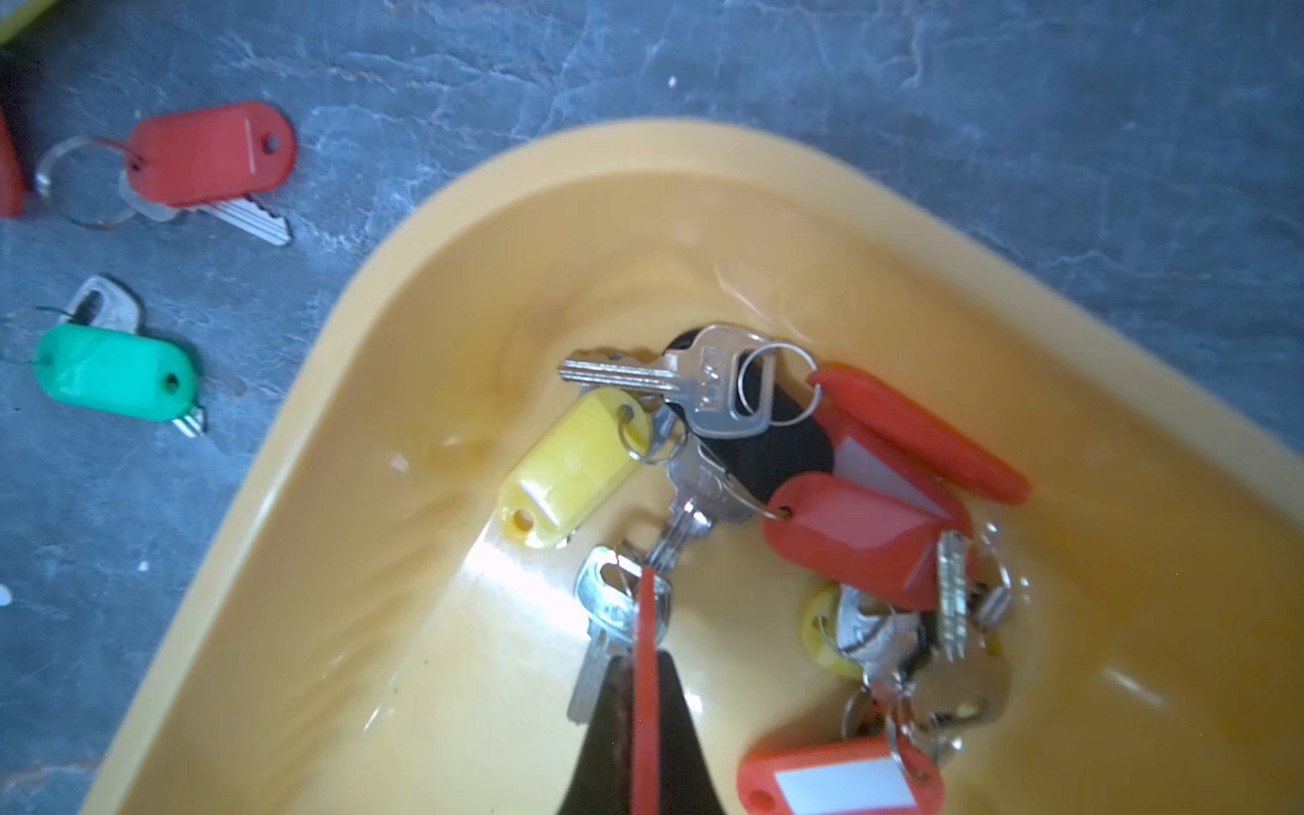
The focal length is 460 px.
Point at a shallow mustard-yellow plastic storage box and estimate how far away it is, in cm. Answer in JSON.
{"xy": [360, 677], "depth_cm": 12.0}
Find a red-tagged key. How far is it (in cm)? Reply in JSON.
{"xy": [214, 154], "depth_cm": 12.7}
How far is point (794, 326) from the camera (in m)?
0.099
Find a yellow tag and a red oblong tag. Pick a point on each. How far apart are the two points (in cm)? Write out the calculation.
Yellow tag: at (577, 465), depth ≈ 11.5 cm
Red oblong tag: at (858, 536), depth ≈ 10.1 cm
Offset in the image plane ≈ 6.5 cm
Depth offset = 11.5 − 10.1 = 1.4 cm
Total distance = √(offset in the image plane² + depth offset²) = √(6.5² + 1.4²) = 6.6 cm
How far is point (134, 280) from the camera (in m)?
0.136
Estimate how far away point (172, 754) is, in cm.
7.2
